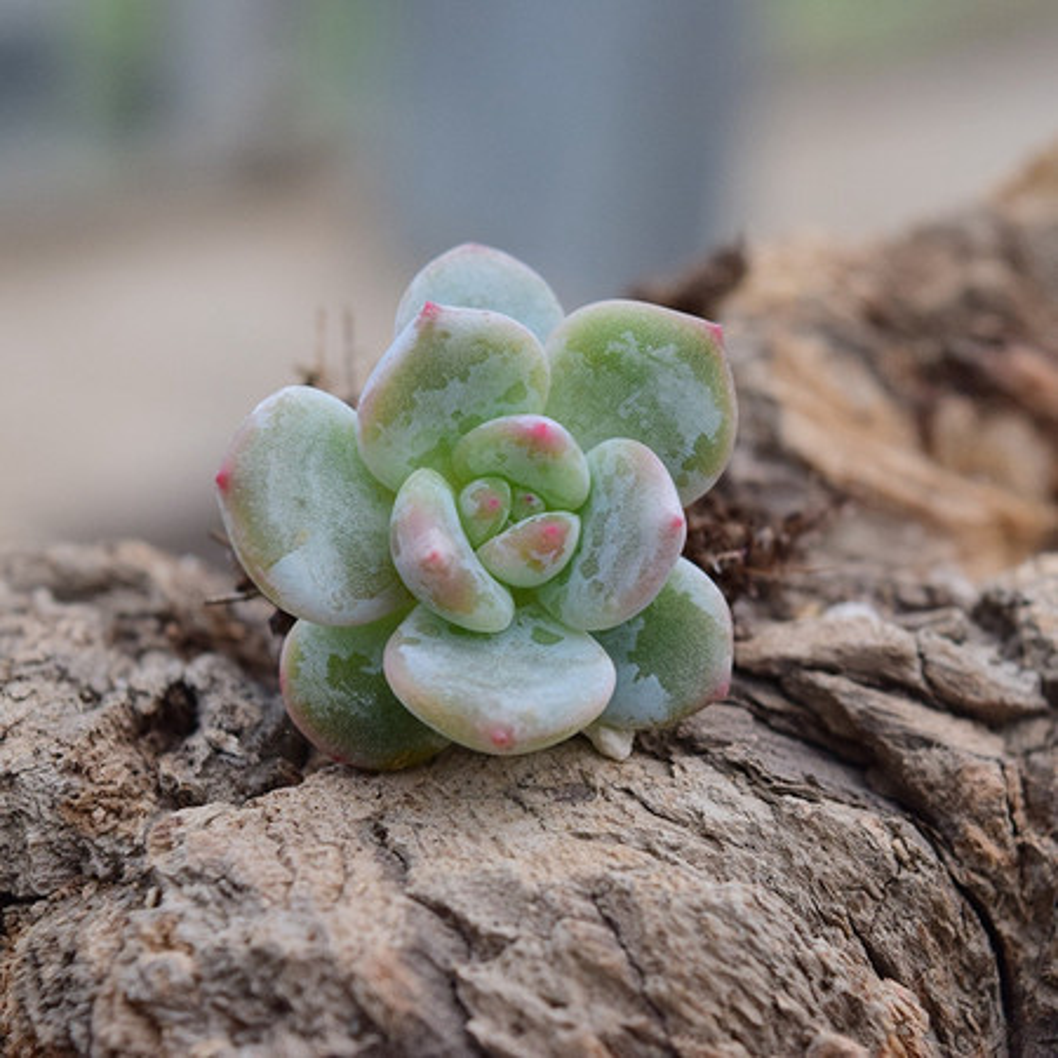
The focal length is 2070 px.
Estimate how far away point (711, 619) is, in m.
0.161
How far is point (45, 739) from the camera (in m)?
0.167
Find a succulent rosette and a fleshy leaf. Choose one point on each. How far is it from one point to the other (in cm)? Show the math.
Succulent rosette: at (494, 523), depth ~ 15.6 cm
Fleshy leaf: at (309, 511), depth ~ 15.6 cm
Gap in the image plane ~ 1.4 cm
Depth gap = 15.6 - 15.6 = 0.0 cm
Straight-line distance = sqrt(gap in the image plane**2 + depth gap**2) = sqrt(1.4**2 + 0.0**2) = 1.4 cm
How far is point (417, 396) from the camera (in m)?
0.156
